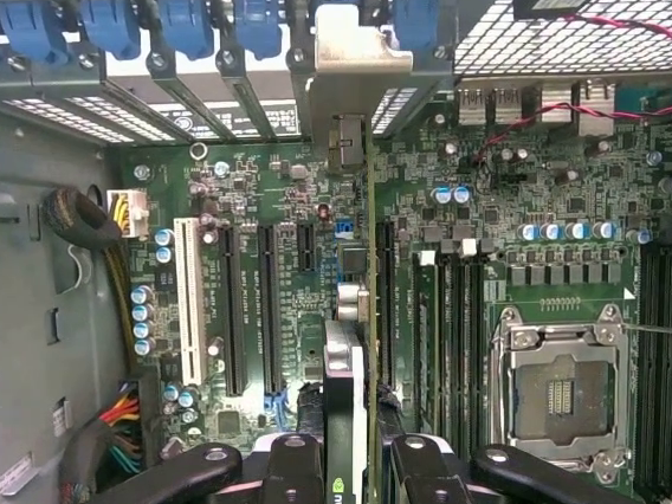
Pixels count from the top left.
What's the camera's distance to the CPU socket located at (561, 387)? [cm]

~25.5 cm

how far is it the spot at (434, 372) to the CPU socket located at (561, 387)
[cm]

~7.1 cm

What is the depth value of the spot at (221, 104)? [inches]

~6.7 in

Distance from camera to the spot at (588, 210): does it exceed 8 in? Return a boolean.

true

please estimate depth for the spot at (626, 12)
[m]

~0.146 m

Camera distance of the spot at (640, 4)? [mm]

~141 mm

